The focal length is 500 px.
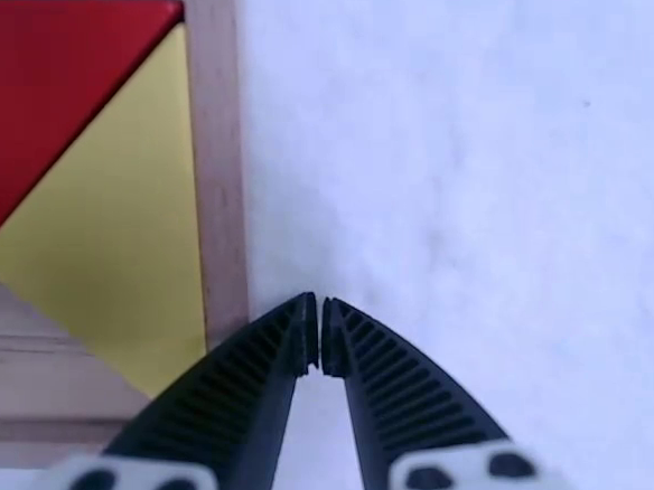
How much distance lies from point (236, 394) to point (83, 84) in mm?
64

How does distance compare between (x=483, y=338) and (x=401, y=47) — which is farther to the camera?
(x=483, y=338)

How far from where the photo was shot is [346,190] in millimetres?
111

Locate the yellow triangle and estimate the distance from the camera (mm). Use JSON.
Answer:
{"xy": [113, 224], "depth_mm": 107}

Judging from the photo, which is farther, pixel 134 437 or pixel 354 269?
pixel 354 269

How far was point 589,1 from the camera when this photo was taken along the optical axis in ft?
0.312

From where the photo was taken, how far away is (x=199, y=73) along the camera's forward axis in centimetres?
9.5

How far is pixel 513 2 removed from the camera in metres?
0.096

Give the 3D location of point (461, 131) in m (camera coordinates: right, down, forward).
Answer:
(0.028, -0.024, 0.105)

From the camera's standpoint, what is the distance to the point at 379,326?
0.357 ft

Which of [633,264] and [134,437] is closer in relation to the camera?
[134,437]

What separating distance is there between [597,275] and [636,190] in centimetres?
2.1

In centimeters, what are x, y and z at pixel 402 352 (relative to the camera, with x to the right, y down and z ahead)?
(1.5, 2.2, 10.2)

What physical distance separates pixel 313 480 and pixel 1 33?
0.127m

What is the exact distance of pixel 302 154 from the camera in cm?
10.8

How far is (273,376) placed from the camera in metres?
0.099

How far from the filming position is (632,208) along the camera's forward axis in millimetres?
109

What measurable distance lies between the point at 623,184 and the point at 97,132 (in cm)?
10.9
